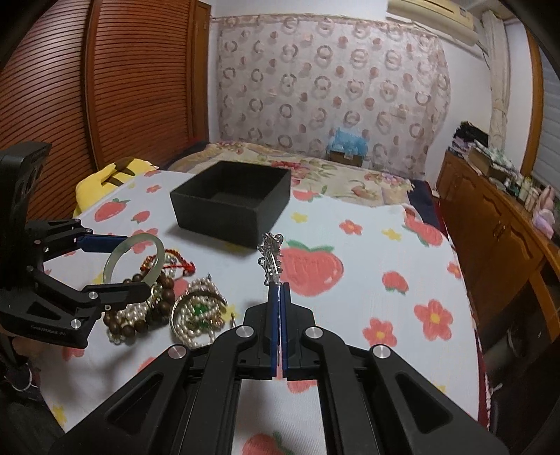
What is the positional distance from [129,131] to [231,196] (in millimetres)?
903

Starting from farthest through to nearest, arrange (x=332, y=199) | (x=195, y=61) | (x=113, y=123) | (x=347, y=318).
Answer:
(x=195, y=61)
(x=113, y=123)
(x=332, y=199)
(x=347, y=318)

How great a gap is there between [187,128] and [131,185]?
1.012 meters

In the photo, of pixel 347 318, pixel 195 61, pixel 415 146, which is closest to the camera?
pixel 347 318

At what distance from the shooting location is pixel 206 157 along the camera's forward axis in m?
1.184

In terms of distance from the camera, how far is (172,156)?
3.777 ft

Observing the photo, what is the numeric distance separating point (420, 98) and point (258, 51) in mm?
1588

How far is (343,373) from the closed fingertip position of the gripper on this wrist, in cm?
7.5

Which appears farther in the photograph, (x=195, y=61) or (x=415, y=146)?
(x=415, y=146)

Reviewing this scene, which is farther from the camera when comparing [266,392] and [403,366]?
[266,392]

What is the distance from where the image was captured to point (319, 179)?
1.138 meters

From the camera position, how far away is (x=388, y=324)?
0.594 feet

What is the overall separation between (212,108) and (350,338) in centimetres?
250.6

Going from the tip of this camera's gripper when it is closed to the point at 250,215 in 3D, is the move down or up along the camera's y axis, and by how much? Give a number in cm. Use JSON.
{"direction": "up", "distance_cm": 5.8}

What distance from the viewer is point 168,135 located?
3.481 ft

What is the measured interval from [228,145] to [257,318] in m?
1.504

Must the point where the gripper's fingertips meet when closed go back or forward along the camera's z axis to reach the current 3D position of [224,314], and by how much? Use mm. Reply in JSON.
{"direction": "forward", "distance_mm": 59}

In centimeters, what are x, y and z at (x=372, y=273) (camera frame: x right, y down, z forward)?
(11.0, 4.4, 23.4)

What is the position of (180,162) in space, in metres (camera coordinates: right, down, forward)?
(-0.555, -0.416, 1.078)

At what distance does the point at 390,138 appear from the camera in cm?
168.7

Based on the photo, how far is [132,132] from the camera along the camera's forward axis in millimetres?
803

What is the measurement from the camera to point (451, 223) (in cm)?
137.3

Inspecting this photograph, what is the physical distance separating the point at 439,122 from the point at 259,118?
1812mm

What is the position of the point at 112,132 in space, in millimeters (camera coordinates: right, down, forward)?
(-768, -480, 686)

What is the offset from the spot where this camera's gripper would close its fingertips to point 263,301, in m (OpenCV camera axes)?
(-0.016, 0.027, 0.074)

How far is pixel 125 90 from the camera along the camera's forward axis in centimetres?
64.3

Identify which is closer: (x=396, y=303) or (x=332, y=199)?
(x=396, y=303)
